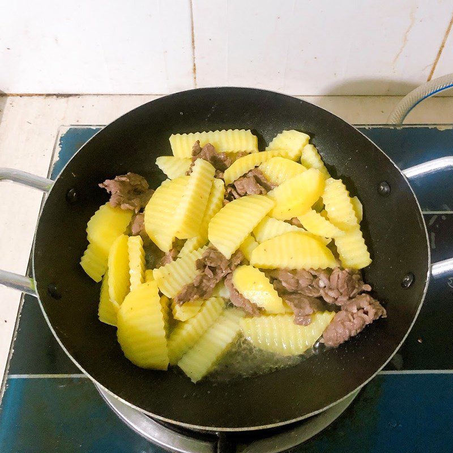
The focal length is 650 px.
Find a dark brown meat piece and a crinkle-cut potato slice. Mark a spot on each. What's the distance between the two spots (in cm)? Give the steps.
Dark brown meat piece: pixel (320, 283), depth ≈ 47.6 cm
Crinkle-cut potato slice: pixel (284, 332), depth ≈ 46.0 cm
Offset in the image plane ≈ 4.3 cm
Depth offset = 47.6 - 46.0 = 1.6 cm
Distance = sqrt(offset in the image plane^2 + depth offset^2) = sqrt(4.3^2 + 1.6^2) = 4.6 cm
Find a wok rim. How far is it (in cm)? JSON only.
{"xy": [230, 428], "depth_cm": 40.1}
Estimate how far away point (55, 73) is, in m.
0.632
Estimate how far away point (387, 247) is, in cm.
49.4
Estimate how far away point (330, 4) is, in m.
0.558
